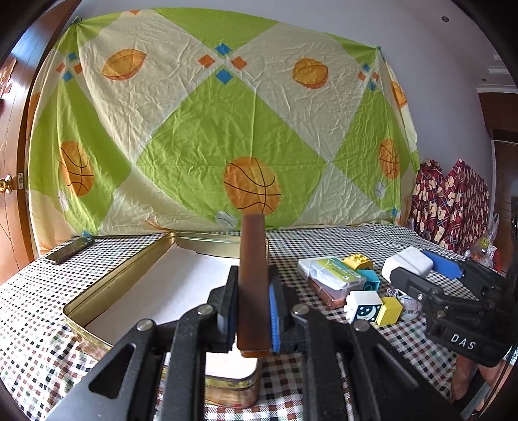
1. For someone facing the lens head-on, which arm, right or left, could reach the gold tin located at (99,293) without crossing their body?
right
2. If a spotlight crossed the photo starting at the left edge, would it light the gold tin located at (99,293) after or before lighting the centre?
before
